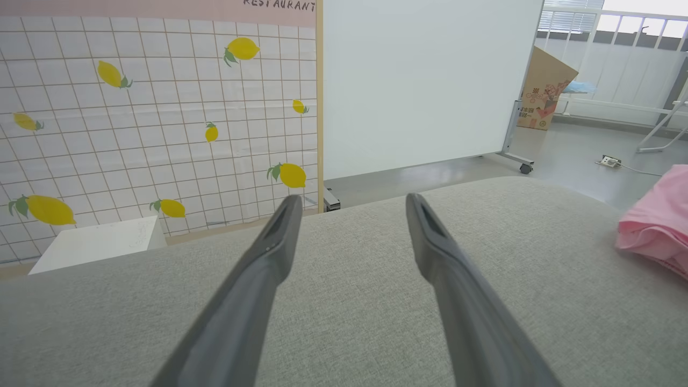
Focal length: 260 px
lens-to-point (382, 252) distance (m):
0.268
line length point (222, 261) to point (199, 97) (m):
0.521
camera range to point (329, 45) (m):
0.841
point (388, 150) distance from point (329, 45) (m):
0.476
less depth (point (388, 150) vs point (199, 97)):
point (199, 97)
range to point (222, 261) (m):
0.253
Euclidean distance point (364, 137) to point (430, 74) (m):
0.368
